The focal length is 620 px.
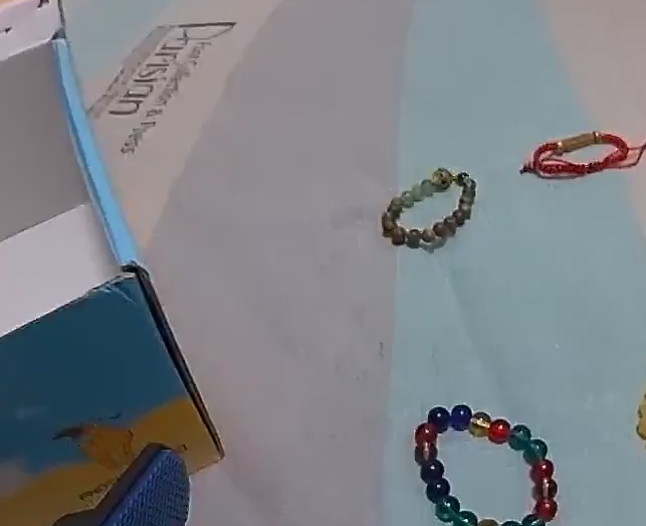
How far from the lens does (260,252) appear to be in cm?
35.4

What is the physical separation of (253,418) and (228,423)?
12 millimetres

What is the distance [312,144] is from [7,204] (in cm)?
21.9

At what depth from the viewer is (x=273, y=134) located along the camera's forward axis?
0.45 m

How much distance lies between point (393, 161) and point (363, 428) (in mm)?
198

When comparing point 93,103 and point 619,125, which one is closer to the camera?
point 619,125

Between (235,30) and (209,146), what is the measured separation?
0.23 meters

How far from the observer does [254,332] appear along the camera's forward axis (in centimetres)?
31.5

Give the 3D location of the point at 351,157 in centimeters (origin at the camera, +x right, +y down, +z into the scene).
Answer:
(1.8, -7.1, 41.5)

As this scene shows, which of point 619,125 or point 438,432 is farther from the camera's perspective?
point 619,125

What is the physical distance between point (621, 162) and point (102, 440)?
13.86 inches

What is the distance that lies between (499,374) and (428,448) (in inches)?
2.11

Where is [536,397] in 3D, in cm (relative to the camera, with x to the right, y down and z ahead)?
(9.8, 6.3, 27.1)

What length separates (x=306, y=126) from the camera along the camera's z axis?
17.74 inches

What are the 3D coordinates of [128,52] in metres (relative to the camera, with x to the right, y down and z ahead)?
(-0.214, -0.220, 0.611)

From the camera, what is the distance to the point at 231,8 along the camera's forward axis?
0.66m

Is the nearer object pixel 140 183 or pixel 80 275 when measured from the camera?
pixel 80 275

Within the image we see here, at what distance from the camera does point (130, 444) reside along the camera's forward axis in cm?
23.0

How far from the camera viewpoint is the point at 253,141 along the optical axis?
443 millimetres

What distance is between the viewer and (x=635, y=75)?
0.48m

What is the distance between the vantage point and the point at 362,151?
1.380 feet

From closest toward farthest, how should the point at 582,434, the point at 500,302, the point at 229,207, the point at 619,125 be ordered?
the point at 582,434, the point at 500,302, the point at 229,207, the point at 619,125

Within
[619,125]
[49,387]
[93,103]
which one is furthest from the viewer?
[93,103]
